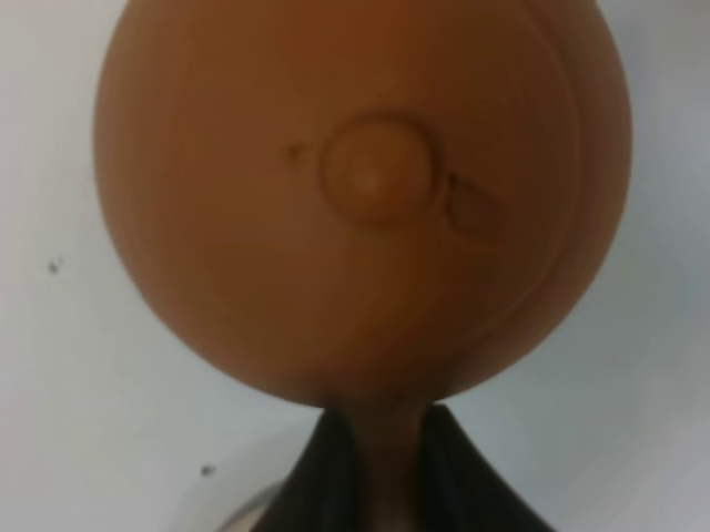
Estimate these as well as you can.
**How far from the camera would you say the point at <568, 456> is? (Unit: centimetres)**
24.3

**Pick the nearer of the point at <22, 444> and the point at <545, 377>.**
point at <22, 444>

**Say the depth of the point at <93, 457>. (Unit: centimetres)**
19.4

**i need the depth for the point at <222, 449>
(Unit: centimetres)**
20.6

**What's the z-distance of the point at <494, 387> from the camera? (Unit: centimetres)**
22.5

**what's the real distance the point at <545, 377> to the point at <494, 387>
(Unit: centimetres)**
1.9

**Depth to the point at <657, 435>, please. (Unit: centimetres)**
25.0

